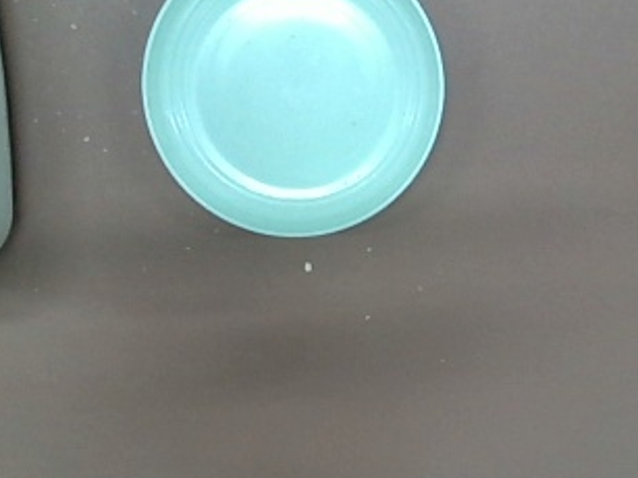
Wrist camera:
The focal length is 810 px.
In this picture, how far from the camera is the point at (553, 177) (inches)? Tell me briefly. It's about 22.4 in away.
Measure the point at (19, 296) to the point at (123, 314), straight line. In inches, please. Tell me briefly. 2.9 in
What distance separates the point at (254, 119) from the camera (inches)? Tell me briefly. The depth is 21.7 in.
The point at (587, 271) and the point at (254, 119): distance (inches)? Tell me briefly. roughly 10.5 in
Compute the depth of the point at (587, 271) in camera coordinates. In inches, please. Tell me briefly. Estimated at 23.1 in.
